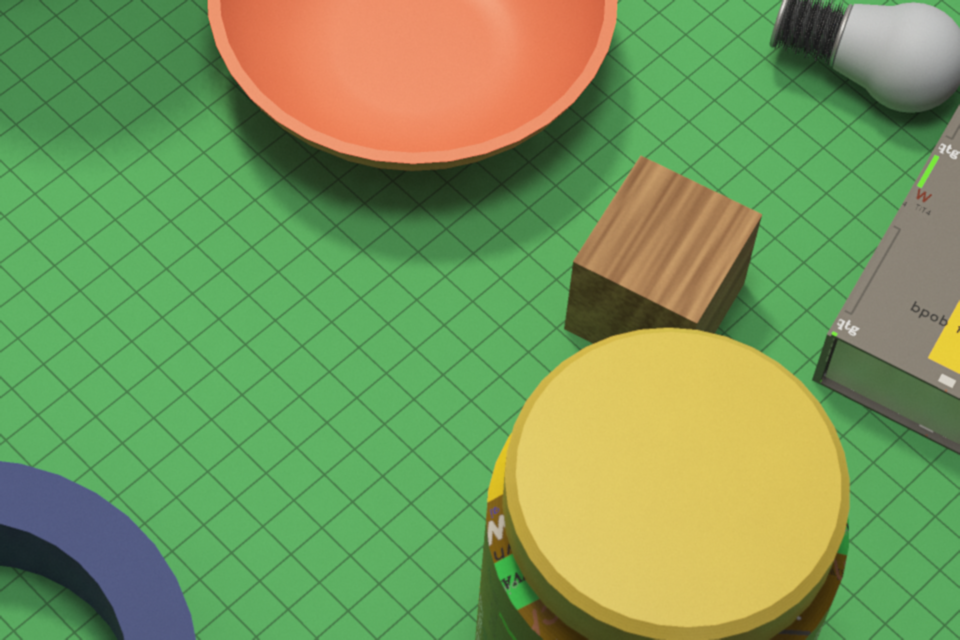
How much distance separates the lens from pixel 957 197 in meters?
0.581

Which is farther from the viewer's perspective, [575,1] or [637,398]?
[575,1]

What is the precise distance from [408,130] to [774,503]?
0.610ft

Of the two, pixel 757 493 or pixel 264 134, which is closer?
pixel 757 493

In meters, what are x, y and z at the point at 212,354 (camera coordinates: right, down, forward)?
(-0.063, 0.008, 0.580)

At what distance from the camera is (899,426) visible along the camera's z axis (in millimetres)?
577

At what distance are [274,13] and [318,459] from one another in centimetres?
12.1

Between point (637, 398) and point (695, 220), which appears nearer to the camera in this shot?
point (637, 398)

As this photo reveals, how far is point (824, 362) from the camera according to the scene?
1.879ft

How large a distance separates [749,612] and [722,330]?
0.150 meters

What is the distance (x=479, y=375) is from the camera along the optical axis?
1.902ft

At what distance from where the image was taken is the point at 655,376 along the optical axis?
47.0cm

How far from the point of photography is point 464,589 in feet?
1.814

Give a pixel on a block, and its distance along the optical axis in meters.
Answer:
(660,258), 0.560 meters

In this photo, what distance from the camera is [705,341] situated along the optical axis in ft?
1.556

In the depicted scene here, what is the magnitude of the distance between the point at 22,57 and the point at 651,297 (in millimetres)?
179

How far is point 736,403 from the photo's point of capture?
468mm

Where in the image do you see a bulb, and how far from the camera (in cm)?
(879, 48), 60.3 cm

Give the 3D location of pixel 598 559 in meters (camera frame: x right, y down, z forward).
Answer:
(0.022, 0.044, 0.451)
